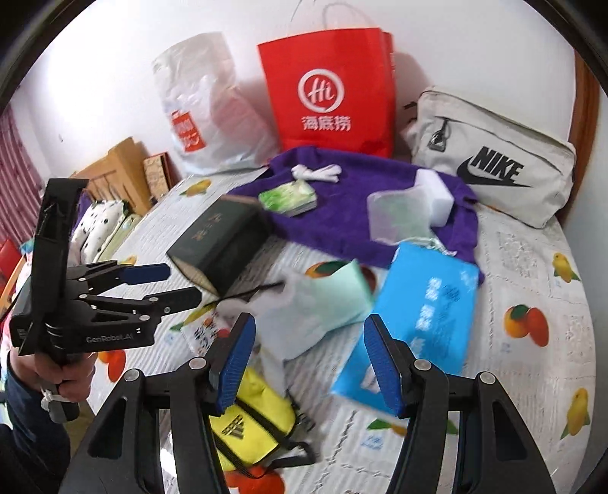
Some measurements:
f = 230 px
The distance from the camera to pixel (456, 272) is 7.1 inches.
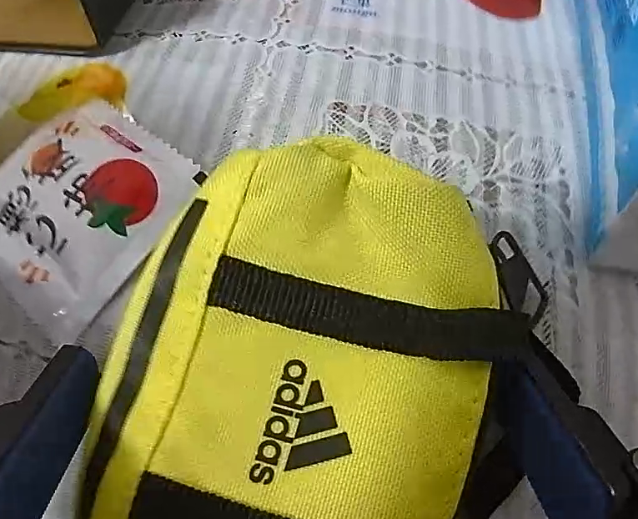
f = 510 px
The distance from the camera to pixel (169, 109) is 6.1 inches.
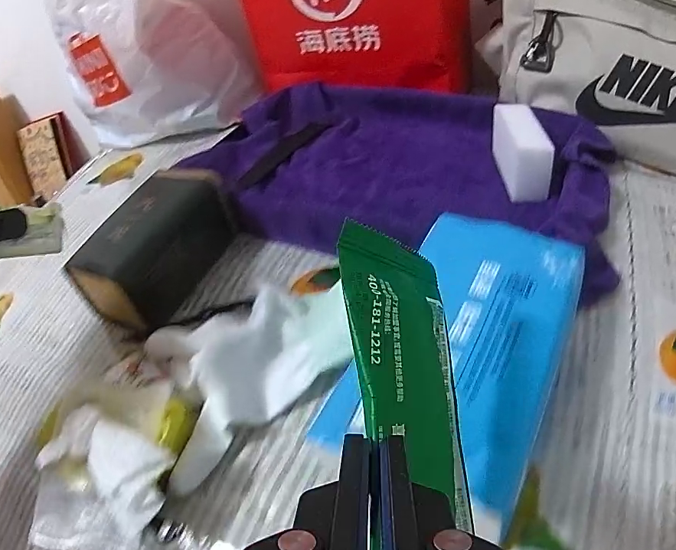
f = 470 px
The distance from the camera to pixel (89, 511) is 7.7 inches.
